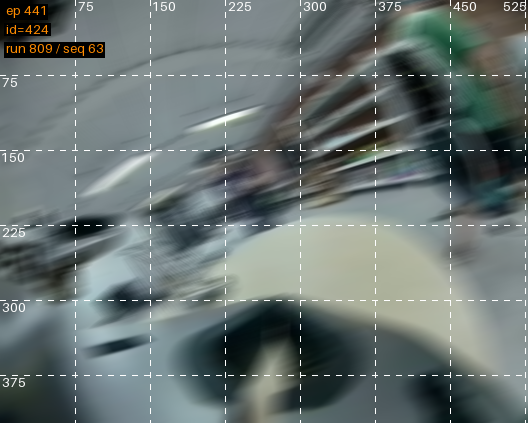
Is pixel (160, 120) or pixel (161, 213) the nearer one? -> Pixel (160, 120)
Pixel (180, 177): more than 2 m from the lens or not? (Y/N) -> Y
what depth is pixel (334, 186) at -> 2.94 m
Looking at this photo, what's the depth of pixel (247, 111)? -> 2.94 m
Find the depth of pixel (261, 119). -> 4.51 m
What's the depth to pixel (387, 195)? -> 1.91 m
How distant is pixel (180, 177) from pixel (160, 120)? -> 2.94 m
